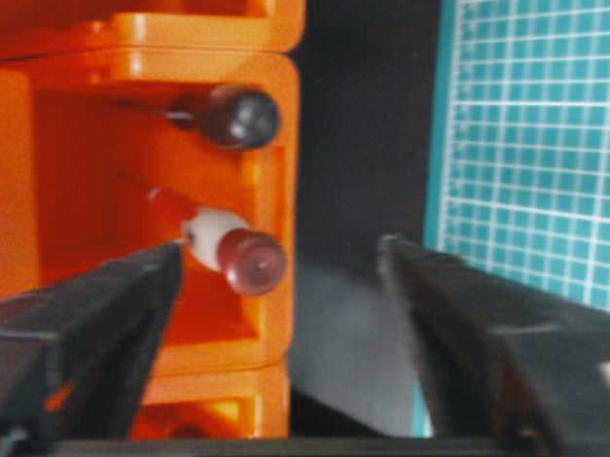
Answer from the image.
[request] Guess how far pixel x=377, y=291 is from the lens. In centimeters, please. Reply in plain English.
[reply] The image puts pixel x=377, y=291 at a depth of 37.8 centimetres.
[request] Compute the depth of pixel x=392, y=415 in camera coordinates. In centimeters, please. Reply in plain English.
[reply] From the viewpoint of this photo, pixel x=392, y=415 is 37.9 centimetres away.
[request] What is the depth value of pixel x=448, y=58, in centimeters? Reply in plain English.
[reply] The distance between the lens and pixel x=448, y=58 is 32.8 centimetres.
